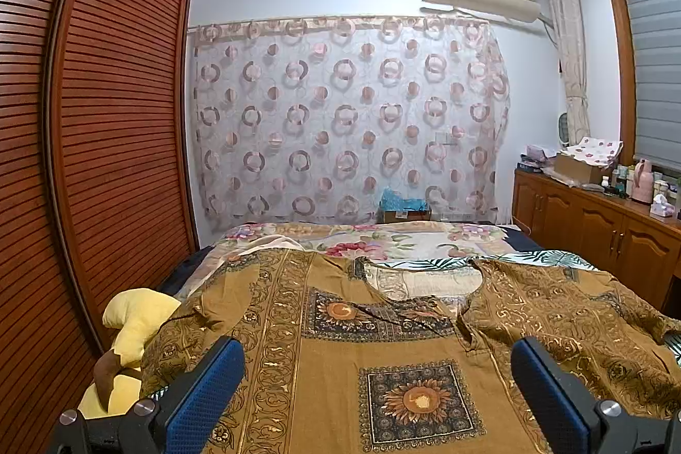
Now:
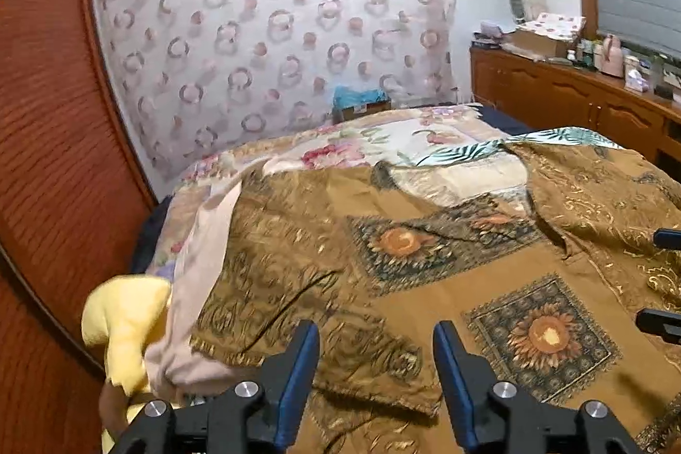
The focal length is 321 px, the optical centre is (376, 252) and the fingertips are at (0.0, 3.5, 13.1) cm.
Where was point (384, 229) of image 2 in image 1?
[334, 301]
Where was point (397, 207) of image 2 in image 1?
[357, 293]
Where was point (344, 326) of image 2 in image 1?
[272, 349]
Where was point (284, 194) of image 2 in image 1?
[273, 261]
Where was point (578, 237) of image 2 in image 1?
[490, 337]
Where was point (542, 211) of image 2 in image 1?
[469, 314]
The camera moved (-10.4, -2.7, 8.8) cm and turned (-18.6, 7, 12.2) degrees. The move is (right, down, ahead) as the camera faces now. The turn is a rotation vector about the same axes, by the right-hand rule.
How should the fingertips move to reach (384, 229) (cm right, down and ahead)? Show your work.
Match in image 1: (334, 301)
Lens distortion: small
Without the rotation = (334, 301) rotated by (18.6, -7, -12.2) degrees = (294, 209)
Parallax in x = 294 − 384 = -90 px
Pixels from centre = 294 − 376 = -82 px
Depth = (focal length × move right − pixels from centre × move ahead) ÷ parallax = (321 × (-10.4) − (-82) × 8.8) ÷ (-90) = (-3338.4 − (-721.6)) ÷ (-90) = -2616.8 ÷ (-90) = 29.1 cm
Right of the camera = (x − centre x) × depth ÷ focal length = (384 − 376) × 29.1 ÷ 321 = 0.7 cm
Down from the camera = (y − centre y) × depth ÷ focal length = (229 − 252) × 29.1 ÷ 321 = -2.1 cm
From the fingertips = (right, down, depth) − fingertips = (0.7, -2.1, 29.1) − (0.0, 3.5, 13.1) = (0.7, -5.6, 16.0) cm
Between the fingers? no
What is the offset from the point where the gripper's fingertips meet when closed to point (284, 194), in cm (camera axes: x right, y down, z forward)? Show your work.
Match in image 1: (273, 261)
Lens distortion: small
Without the rotation = (273, 261) rotated by (18.6, -7, -12.2) degrees = (216, 181)
Parallax in x = 216 − 284 = -68 px
Pixels from centre = 216 − 376 = -160 px
Depth = (focal length × move right − pixels from centre × move ahead) ÷ parallax = (321 × (-10.4) − (-160) × 8.8) ÷ (-68) = (-3338.4 − (-1408)) ÷ (-68) = -1930.4 ÷ (-68) = 28.4 cm
Right of the camera ≈ -8.5 cm
Down from the camera ≈ -5.4 cm
From the fingertips = (right, down, depth) − fingertips = (-8.5, -5.4, 28.4) − (0.0, 3.5, 13.1) = (-8.5, -8.9, 15.3) cm
Between the fingers? no
